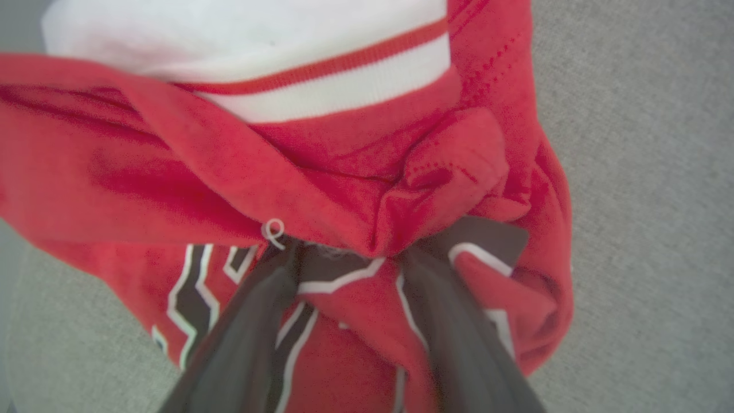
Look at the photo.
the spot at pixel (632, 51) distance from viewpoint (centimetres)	10.4
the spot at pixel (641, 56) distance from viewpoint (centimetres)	10.4
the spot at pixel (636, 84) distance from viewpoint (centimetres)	10.5
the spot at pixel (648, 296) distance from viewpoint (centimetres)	10.9
